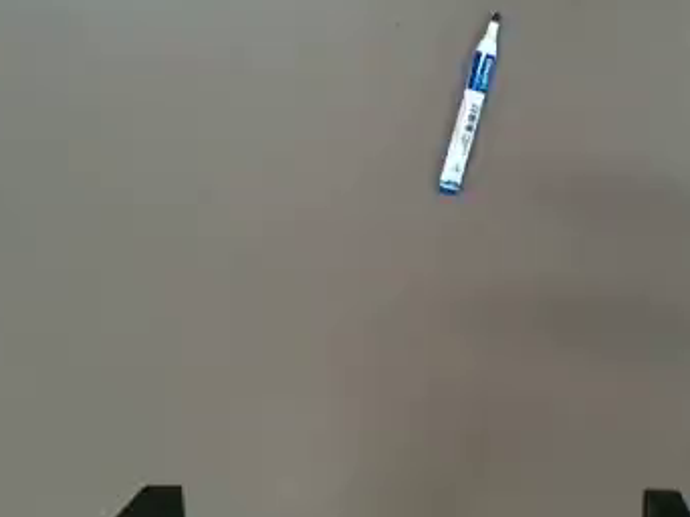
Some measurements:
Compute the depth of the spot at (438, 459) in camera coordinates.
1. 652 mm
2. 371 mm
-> 1
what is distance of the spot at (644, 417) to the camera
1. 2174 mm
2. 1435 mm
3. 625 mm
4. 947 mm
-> 3
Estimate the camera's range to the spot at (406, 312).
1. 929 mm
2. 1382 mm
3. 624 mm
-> 3
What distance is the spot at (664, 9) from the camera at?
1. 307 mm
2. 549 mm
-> 2
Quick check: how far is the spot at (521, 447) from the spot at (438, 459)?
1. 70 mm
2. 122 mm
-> 1
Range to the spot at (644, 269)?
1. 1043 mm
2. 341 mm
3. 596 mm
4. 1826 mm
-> 3
